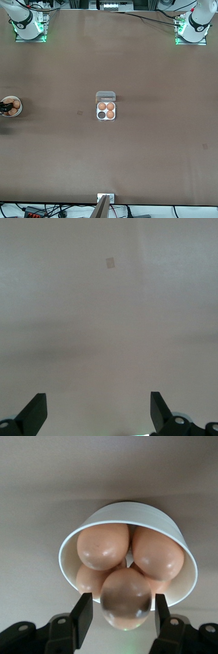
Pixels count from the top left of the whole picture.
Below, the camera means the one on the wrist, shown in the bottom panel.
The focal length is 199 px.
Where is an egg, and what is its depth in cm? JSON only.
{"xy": [126, 599], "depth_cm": 14.2}
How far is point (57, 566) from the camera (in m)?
0.245
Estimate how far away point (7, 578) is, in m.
0.275
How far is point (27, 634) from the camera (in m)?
0.103
